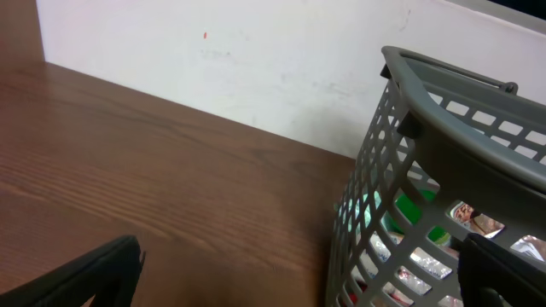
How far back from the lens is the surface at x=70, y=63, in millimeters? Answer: about 623 mm
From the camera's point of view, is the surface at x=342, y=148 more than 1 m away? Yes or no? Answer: no
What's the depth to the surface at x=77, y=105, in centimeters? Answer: about 53 cm
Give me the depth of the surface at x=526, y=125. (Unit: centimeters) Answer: about 36 cm
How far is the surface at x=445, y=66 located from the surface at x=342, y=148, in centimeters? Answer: about 33 cm
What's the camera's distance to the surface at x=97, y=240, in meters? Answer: about 0.33 m
